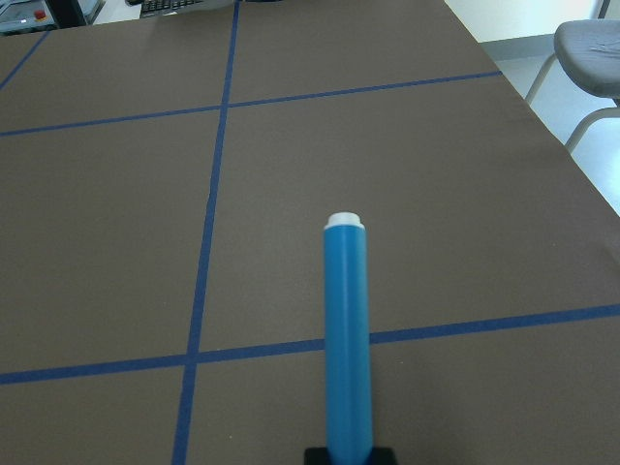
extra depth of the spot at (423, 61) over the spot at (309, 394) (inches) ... 13.5
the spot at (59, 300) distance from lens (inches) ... 16.7
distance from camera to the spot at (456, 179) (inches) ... 19.3
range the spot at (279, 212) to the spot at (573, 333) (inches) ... 11.4
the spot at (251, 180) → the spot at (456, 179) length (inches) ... 9.1
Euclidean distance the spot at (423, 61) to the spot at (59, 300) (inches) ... 23.0
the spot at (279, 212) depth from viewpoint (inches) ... 18.9
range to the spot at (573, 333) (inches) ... 13.9
